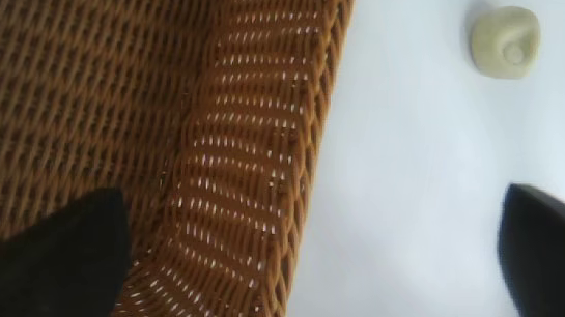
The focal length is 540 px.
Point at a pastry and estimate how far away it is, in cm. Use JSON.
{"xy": [506, 39], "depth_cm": 44.4}
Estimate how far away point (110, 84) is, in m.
0.268
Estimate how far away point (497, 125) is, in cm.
49.8
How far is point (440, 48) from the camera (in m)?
0.443
